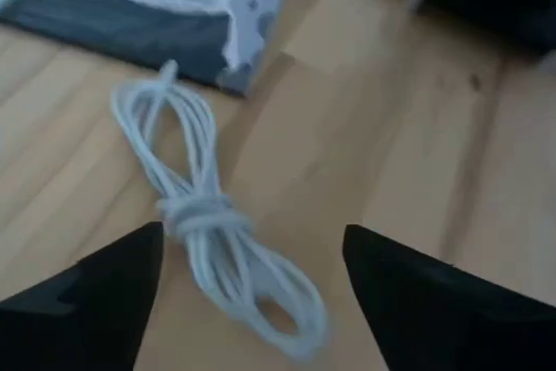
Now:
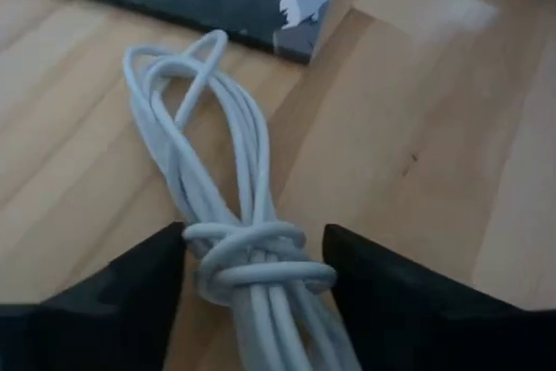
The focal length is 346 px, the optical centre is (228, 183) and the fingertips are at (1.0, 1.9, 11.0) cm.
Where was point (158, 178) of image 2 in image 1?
[140, 175]
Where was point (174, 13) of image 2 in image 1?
[147, 60]
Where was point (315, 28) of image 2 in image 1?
[250, 70]
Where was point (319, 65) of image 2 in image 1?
[252, 98]
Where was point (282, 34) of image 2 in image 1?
[224, 75]
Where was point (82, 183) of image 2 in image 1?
[78, 192]
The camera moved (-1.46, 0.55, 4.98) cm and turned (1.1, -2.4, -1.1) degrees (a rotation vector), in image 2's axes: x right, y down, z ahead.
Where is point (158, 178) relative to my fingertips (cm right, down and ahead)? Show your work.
In image 1: (140, 175)
Lens distortion: small
With the camera's turn undone = (140, 175) rotated by (-1.1, 2.4, 1.1) degrees = (155, 180)
Shift in x = 155 - 158 = -3 px, too small to triangulate
Depth: about 11.2 cm
Right of the camera = (x - centre x) * depth / focal length = (158 - 228) * 11.2 / 346 = -2.3 cm
Down from the camera = (y - centre y) * depth / focal length = (178 - 183) * 11.2 / 346 = -0.2 cm
From the fingertips = (right, down, depth) - fingertips = (-2.3, -0.2, 11.2) - (1.0, 1.9, 11.0) = (-3.3, -2.1, 0.2) cm
Is that point where the fingertips would close? no
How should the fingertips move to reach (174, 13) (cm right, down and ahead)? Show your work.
In image 1: (147, 60)
Lens distortion: small
With the camera's turn undone = (147, 60) rotated by (-1.1, 2.4, 1.1) degrees = (165, 67)
Shift in y = 67 - 13 = 54 px
Pixels from centre = 67 - 183 = -116 px
Depth = (focal length * move down - pixels from centre * move ahead) / shift = (346 * 0.55 - (-116) * 4.98) / 54 = (190.3 - (-577.68)) / 54 = 767.98 / 54 = 14.2 cm
Right of the camera = (x - centre x) * depth / focal length = (174 - 228) * 14.2 / 346 = -2.2 cm
Down from the camera = (y - centre y) * depth / focal length = (13 - 183) * 14.2 / 346 = -7.0 cm
From the fingertips = (right, down, depth) - fingertips = (-2.2, -7.0, 14.2) - (1.0, 1.9, 11.0) = (-3.2, -8.9, 3.2) cm
Is that point where the fingertips would close? no
